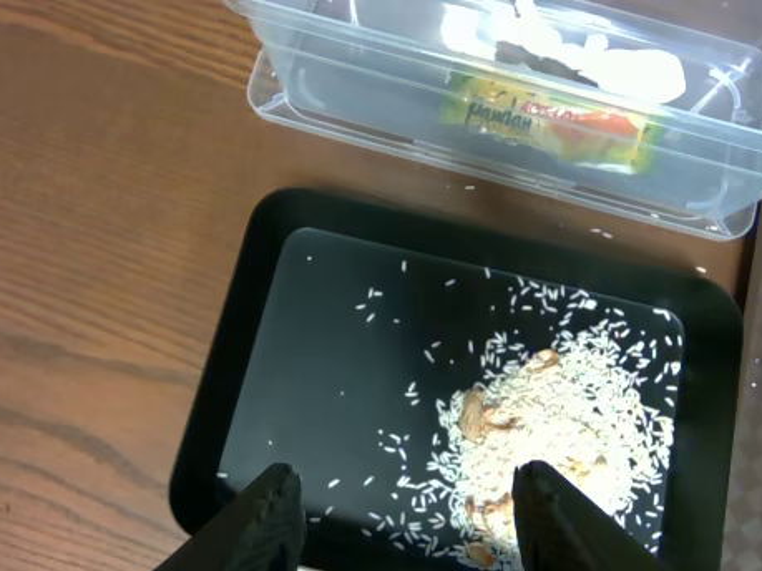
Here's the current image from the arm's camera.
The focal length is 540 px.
<question>Align with the black tray near (329, 370): left or right? Answer in a sentence.</question>
<answer>To line up with the black tray near (329, 370), the gripper must shift left.</answer>
